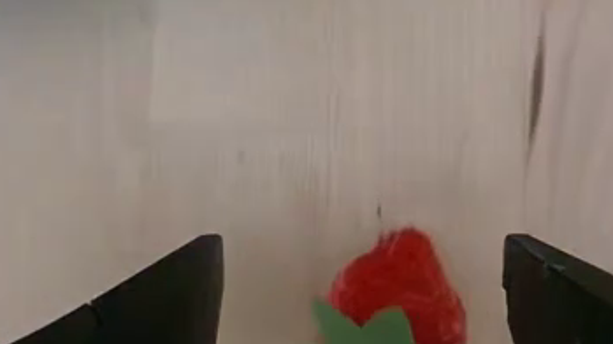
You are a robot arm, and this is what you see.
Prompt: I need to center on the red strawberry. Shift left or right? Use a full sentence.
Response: Relative to the gripper, the red strawberry is on the right.

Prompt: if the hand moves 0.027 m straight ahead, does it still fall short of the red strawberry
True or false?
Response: false

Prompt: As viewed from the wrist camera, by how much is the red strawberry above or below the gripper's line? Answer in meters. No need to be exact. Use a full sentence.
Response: The tool-frame vertical offset from the gripper line to the red strawberry comes out to 0.01 m down.

